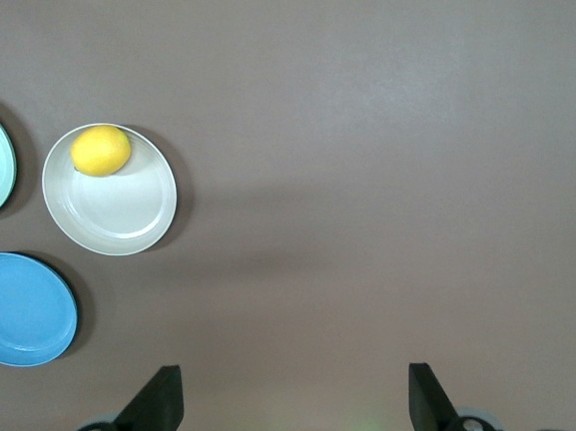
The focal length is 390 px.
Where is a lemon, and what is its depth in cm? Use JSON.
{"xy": [101, 150], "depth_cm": 52.2}
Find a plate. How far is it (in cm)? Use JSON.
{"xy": [116, 215], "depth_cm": 59.5}
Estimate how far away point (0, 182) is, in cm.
57.2
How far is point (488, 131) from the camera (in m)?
0.576
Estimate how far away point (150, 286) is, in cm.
63.6
